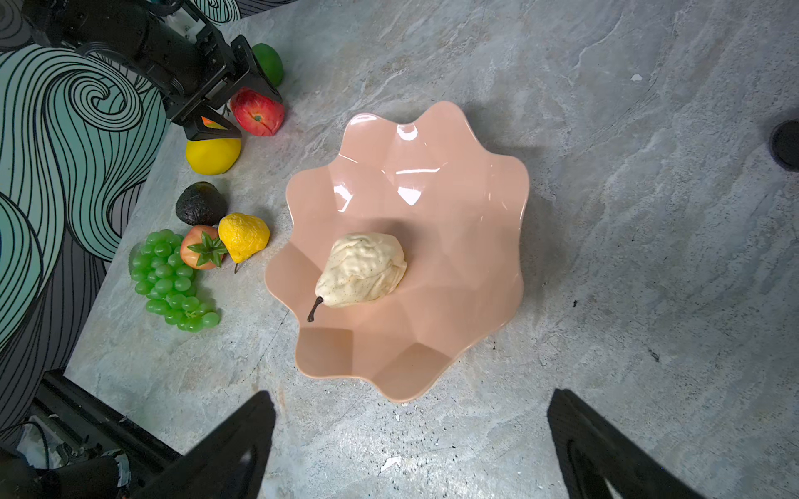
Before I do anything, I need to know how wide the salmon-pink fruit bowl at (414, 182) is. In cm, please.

23.8 cm

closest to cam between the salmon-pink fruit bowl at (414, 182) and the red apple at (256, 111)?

the salmon-pink fruit bowl

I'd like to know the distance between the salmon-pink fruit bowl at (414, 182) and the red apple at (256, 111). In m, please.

0.270 m

